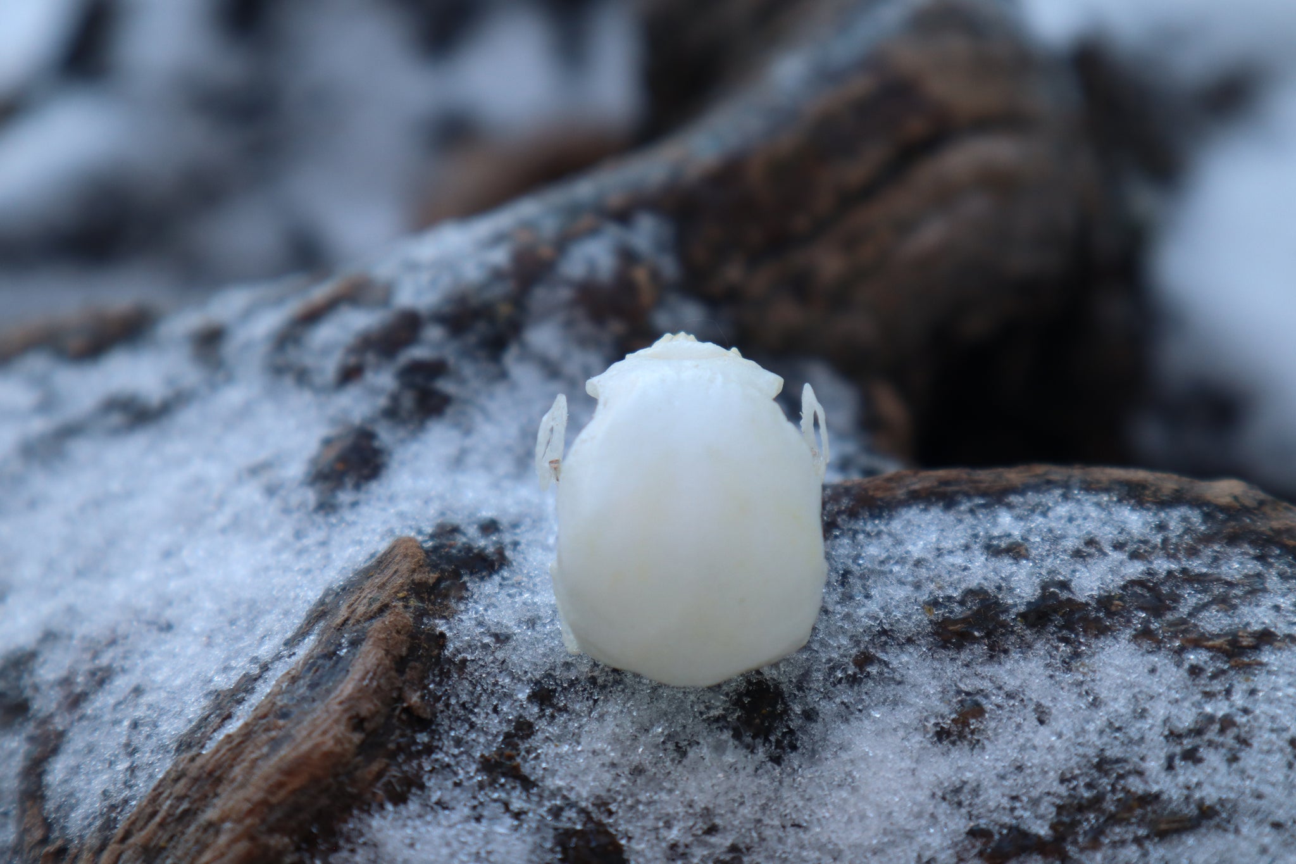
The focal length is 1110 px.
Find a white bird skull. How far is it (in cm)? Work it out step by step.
Position in the image: (686, 517)
Opposite edges: (683, 333), (691, 685)
Size in pixels = √((691 - 683)² + (685 - 333)²) = 352 px
Actual size ≈ 2.1 cm
Distance from the camera = focal length · actual size / size in pixels = 1110 · 2.1 / 352 = 6.6 cm
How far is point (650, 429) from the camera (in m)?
0.067
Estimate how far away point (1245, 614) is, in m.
0.071
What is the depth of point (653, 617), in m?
0.065
